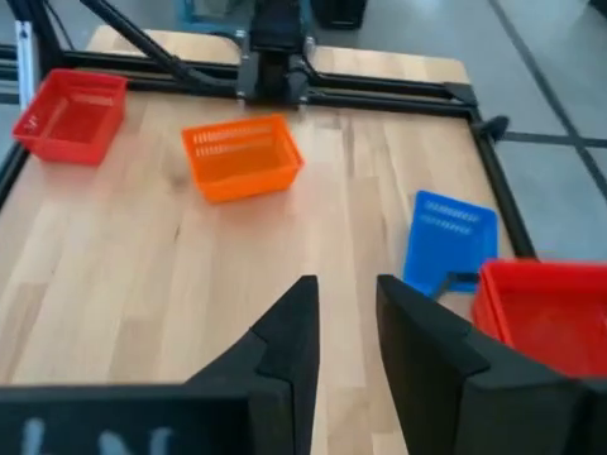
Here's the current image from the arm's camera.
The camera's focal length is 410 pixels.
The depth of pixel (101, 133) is 0.591 metres.
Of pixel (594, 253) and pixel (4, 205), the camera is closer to pixel (4, 205).
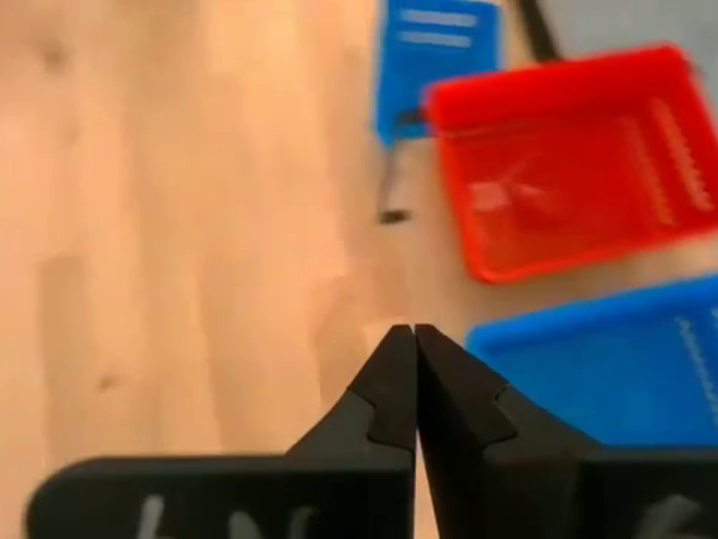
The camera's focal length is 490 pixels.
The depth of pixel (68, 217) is 0.463 metres.
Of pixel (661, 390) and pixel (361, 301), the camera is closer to pixel (661, 390).
